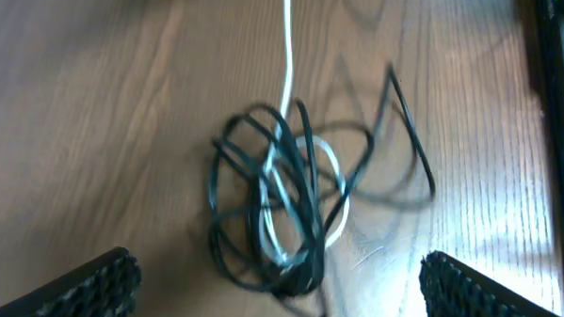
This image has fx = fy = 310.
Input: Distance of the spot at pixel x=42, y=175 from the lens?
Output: 0.309 meters
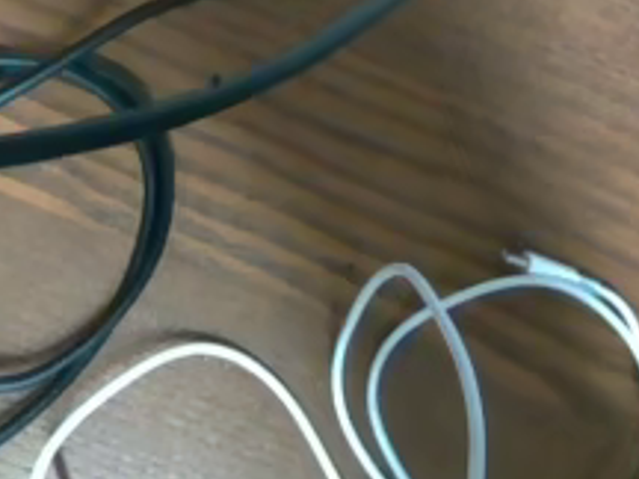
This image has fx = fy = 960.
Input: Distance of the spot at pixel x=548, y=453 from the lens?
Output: 0.304 meters
